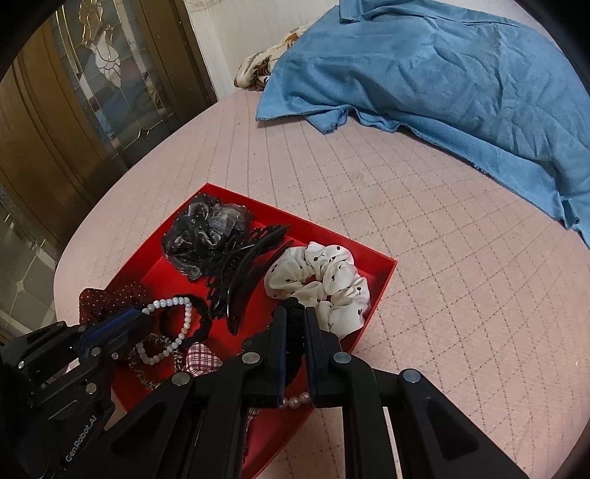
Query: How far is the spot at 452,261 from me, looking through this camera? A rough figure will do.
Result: The camera is 0.19 metres from the spot at 452,261.
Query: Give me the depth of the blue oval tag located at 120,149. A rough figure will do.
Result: There isn't a blue oval tag in this view.
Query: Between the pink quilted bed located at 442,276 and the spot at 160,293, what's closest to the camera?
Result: Looks like the pink quilted bed located at 442,276.
